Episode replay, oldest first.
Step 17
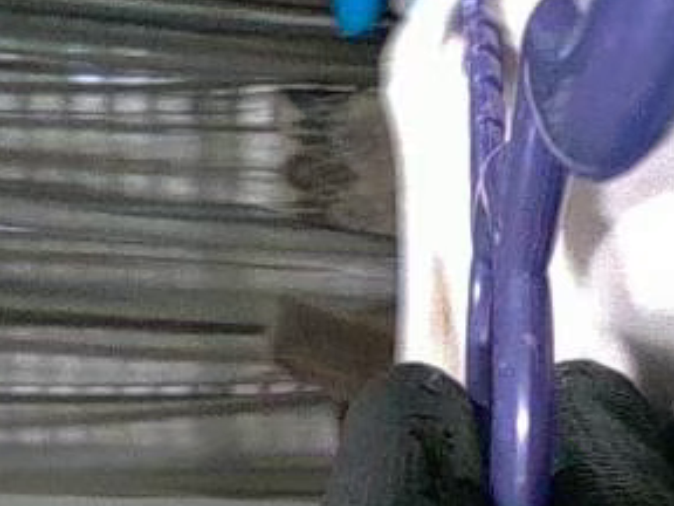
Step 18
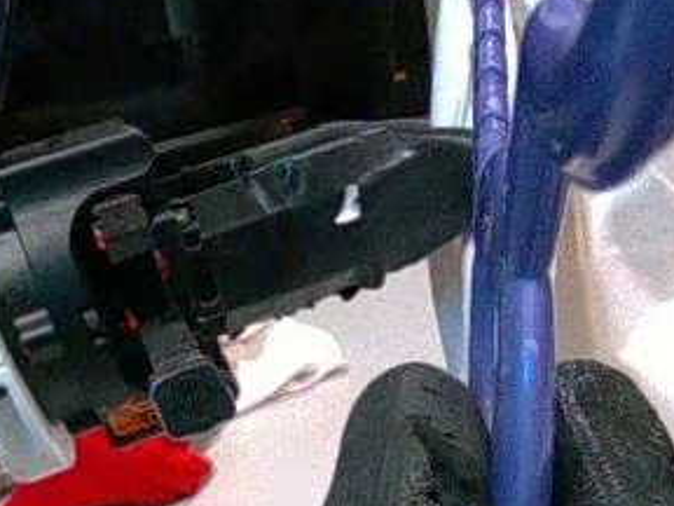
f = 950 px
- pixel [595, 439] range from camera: 7.3 centimetres.
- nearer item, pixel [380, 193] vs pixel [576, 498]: Pixel [576, 498].
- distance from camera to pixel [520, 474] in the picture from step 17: 6.9 centimetres.
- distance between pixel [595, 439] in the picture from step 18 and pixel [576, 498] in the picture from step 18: 0.6 centimetres.
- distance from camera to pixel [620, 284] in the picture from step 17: 10.0 centimetres.
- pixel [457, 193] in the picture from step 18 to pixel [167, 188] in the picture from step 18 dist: 5.5 centimetres.
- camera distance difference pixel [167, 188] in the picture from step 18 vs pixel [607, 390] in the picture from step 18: 10.4 centimetres.
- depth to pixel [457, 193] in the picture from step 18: 18.3 centimetres.
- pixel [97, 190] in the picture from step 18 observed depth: 17.7 centimetres.
